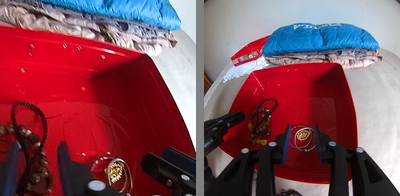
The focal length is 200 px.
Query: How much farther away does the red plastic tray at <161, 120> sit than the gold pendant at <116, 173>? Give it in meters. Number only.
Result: 0.047
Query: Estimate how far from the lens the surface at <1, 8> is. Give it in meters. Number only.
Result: 0.291
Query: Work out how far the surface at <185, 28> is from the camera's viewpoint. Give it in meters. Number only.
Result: 0.887
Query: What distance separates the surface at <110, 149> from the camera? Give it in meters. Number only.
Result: 0.251
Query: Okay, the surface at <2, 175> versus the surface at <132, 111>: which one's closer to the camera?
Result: surface at <2, 175>
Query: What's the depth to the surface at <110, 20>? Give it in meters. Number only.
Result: 0.388
